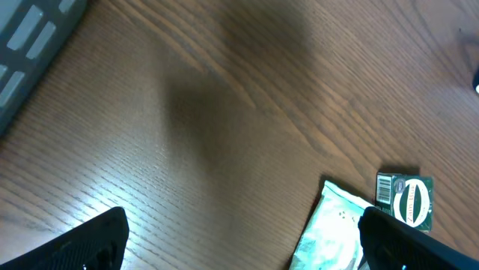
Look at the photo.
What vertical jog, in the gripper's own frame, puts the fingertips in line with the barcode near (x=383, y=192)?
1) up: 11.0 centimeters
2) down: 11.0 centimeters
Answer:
2)
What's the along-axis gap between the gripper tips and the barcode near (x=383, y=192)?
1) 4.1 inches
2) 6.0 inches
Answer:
2)
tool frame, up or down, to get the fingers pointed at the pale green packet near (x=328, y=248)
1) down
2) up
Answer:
1)
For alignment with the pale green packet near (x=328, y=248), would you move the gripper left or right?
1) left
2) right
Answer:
2)
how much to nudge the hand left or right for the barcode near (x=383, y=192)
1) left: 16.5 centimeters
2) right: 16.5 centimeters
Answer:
2)
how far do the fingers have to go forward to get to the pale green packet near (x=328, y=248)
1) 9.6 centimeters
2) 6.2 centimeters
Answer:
1)
